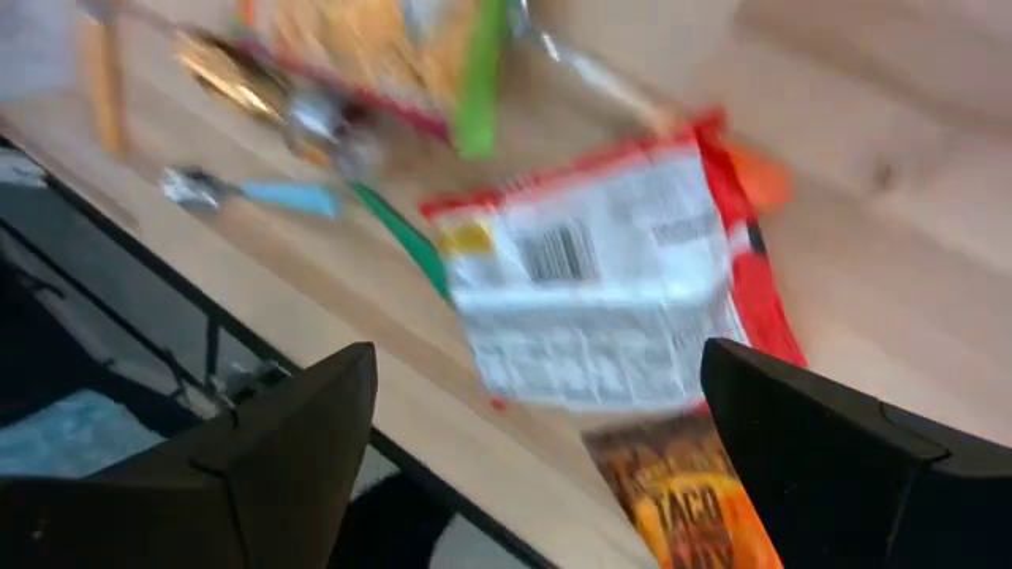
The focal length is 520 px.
I'm wondering whether the red-and-white Maruchan ramen packet near (606, 261) is less wide than 300 mm. Write 1 for yes and 0 for no.
1
